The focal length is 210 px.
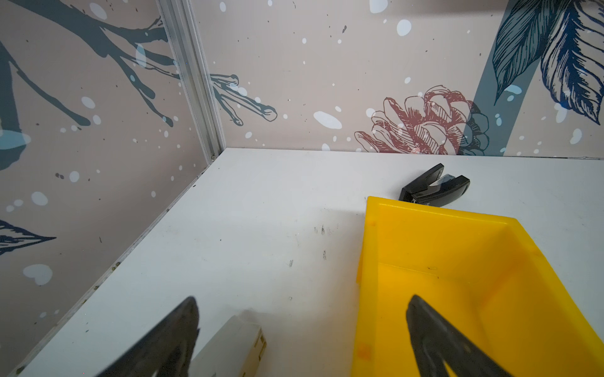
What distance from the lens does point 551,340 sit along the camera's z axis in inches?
4.77

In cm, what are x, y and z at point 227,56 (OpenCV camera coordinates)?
(-14.8, -24.1, 42.8)

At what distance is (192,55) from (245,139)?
0.187m

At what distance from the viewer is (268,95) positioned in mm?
458

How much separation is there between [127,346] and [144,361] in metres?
0.178

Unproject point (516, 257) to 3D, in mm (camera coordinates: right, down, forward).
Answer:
(158, 51, 155)

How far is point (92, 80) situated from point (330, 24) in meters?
0.370

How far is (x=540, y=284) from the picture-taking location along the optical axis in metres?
0.133

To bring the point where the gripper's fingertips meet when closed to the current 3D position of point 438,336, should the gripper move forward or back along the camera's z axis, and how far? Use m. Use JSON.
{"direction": "back", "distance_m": 0.021}

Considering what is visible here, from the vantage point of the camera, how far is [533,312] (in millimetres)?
136

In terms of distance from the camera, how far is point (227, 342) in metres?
0.157

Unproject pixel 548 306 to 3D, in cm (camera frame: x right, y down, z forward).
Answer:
(14.8, 6.9, 12.6)

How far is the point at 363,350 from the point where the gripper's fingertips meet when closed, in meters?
0.046

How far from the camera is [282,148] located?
515 mm

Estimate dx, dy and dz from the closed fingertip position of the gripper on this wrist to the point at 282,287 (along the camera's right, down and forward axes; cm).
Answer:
(-1.8, 4.9, 12.5)

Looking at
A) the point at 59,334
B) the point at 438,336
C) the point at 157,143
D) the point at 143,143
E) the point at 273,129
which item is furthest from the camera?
the point at 273,129

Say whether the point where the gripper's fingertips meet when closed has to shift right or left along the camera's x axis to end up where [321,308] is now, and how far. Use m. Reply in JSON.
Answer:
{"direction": "right", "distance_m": 0.021}

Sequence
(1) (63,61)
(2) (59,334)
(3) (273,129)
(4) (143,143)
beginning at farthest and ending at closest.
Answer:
(3) (273,129), (4) (143,143), (1) (63,61), (2) (59,334)

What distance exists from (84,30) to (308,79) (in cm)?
33.1

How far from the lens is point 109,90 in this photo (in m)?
0.294

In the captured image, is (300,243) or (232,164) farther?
(232,164)

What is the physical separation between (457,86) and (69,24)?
1.938 feet

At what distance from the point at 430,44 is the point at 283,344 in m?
0.478

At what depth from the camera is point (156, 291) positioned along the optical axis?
0.727ft

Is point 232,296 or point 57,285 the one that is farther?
point 57,285

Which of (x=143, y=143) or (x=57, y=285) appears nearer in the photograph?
(x=57, y=285)

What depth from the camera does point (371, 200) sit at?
0.198 m
